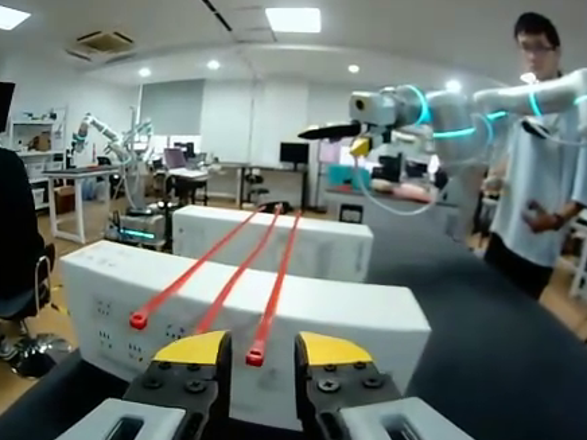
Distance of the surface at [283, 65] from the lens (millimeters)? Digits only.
4172

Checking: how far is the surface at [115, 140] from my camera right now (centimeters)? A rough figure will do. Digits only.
227

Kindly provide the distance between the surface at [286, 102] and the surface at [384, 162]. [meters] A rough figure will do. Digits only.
2.14

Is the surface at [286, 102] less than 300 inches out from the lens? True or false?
true

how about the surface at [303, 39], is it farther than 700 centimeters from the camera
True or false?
false

